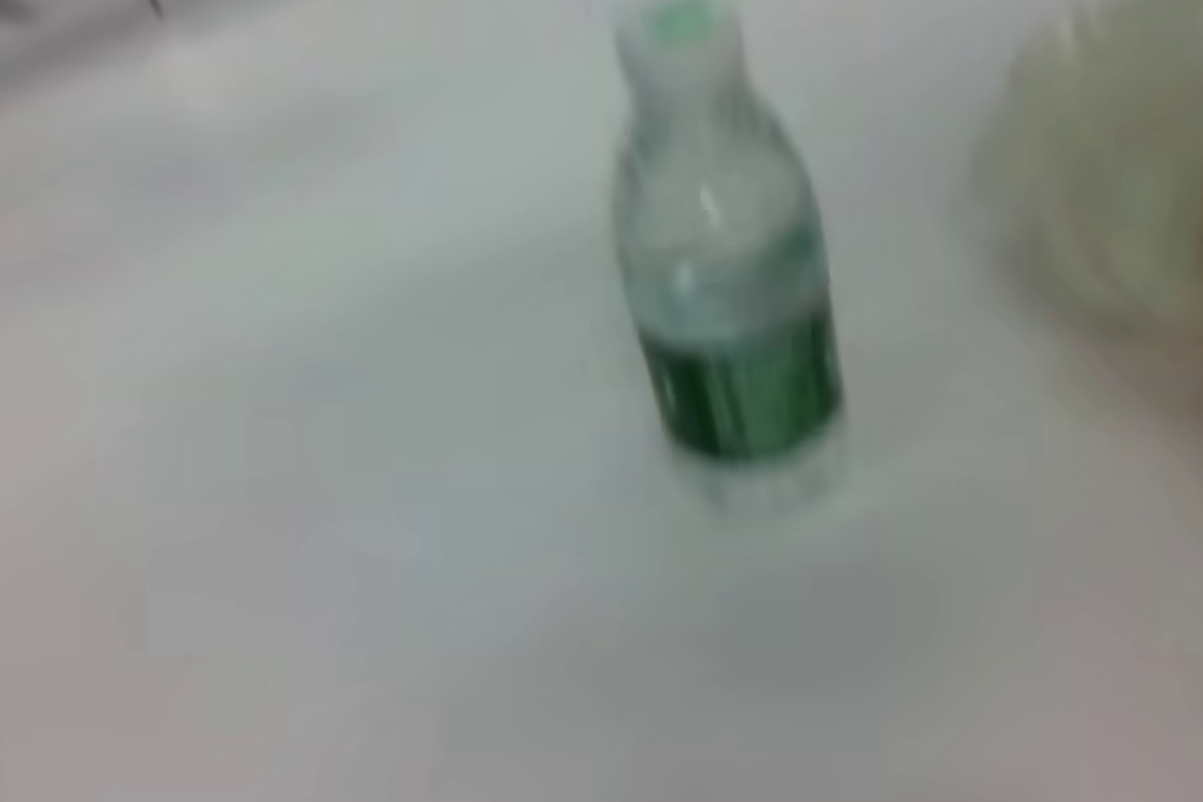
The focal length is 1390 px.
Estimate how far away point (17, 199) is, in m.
0.720
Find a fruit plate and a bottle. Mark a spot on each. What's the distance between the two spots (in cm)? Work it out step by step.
Fruit plate: at (1100, 141), depth ≈ 52.7 cm
Bottle: at (720, 245), depth ≈ 38.3 cm
Gap across the image ≈ 16.1 cm
Depth gap = 52.7 − 38.3 = 14.4 cm
Total distance = √(gap across the image² + depth gap²) = √(16.1² + 14.4²) = 21.6 cm
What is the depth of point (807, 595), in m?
0.428
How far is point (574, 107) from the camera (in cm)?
67.8
